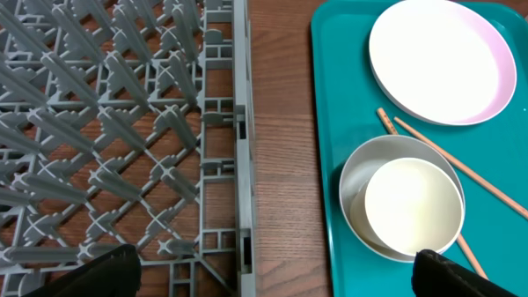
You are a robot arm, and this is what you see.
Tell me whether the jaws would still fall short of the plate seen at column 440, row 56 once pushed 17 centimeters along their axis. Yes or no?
yes
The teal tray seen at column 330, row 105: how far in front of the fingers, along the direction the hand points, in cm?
Counting only the direction the gripper points, the teal tray seen at column 330, row 105 is ahead of the jaw tips by 26.6 centimeters.
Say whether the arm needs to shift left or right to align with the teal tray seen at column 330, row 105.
To grasp the teal tray seen at column 330, row 105, the jaws have to slide right.
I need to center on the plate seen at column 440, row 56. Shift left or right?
The lateral correction needed for the plate seen at column 440, row 56 is to the right.
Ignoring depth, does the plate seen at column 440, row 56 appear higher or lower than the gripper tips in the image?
The plate seen at column 440, row 56 is higher in the image.
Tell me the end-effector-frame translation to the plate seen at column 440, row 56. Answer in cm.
Measured from the fingertips in the gripper's own frame, the plate seen at column 440, row 56 lies 21.3 centimeters to the right, 2.9 centimeters up and 32.4 centimeters forward.
